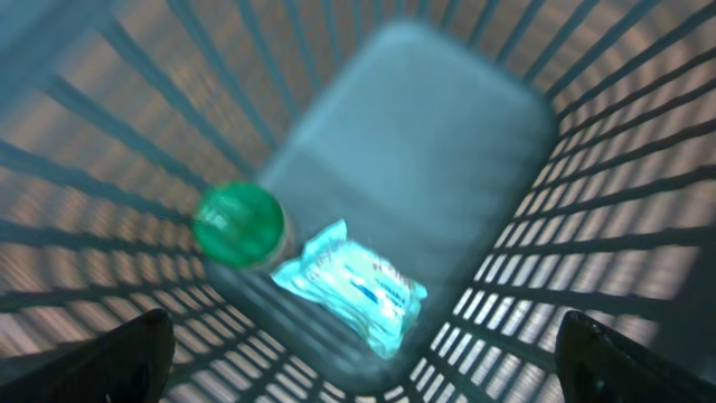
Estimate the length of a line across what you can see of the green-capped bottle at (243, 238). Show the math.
True size ~ 6.6 cm
Endpoints: (243, 183), (243, 269)
Size in the image = 269 - 183 = 86 px
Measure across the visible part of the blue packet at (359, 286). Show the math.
True size ~ 11.7 cm
Endpoints: (304, 248), (411, 323)
Size in the image = sqrt((411 - 304)**2 + (323 - 248)**2) = 131 px
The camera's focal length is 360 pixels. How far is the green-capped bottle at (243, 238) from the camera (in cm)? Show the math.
Distance from the camera = focal length * true size / size in the image = 360 * 6.6 / 86 = 27.6 cm
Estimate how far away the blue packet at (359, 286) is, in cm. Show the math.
Distance from the camera = focal length * true size / size in the image = 360 * 11.7 / 131 = 32.2 cm
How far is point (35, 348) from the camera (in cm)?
15.9
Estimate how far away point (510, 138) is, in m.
0.388
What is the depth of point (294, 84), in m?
0.331
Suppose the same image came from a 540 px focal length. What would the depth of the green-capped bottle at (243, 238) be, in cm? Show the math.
Distance from the camera = focal length * true size / size in the image = 540 * 6.6 / 86 = 41.4 cm
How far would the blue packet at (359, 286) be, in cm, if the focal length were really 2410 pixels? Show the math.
Distance from the camera = focal length * true size / size in the image = 2410 * 11.7 / 131 = 215.2 cm
